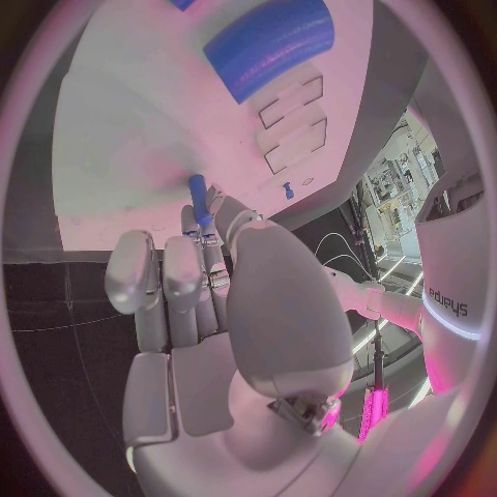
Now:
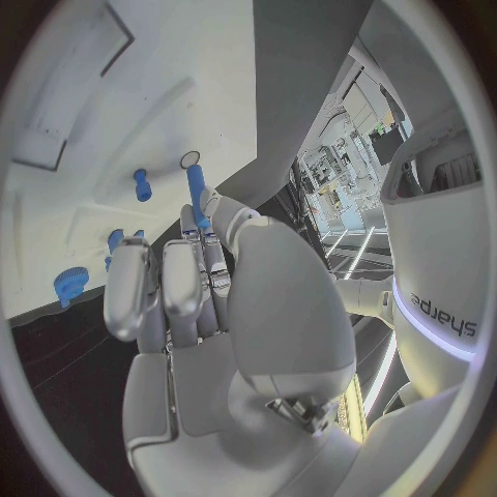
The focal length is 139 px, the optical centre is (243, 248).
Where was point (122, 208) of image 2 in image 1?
[265, 198]
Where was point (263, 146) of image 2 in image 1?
[341, 174]
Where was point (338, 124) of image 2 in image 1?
[400, 138]
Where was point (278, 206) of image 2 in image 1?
[339, 217]
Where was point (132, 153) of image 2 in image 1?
[289, 173]
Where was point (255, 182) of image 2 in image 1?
[329, 195]
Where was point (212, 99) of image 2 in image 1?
[327, 155]
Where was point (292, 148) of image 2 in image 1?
[359, 173]
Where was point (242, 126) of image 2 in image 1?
[335, 165]
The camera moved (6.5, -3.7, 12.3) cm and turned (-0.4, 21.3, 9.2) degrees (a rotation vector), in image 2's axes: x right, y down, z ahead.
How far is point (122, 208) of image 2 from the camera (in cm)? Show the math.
Match in image 1: (265, 198)
Lens distortion: too large to triangulate
Depth by eye: about 11.3 cm
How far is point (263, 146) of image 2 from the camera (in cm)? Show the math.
Match in image 1: (341, 174)
Lens distortion: too large to triangulate
Depth by eye: about 20.4 cm
